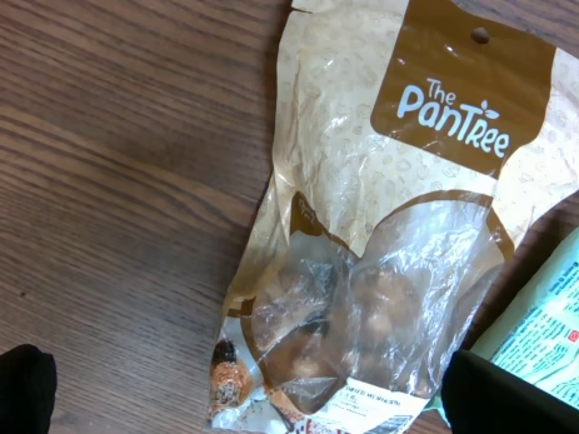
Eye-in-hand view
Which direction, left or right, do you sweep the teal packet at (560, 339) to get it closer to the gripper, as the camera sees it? left
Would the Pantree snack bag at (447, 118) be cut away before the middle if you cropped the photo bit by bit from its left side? no
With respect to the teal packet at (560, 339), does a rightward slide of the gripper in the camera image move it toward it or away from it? toward it
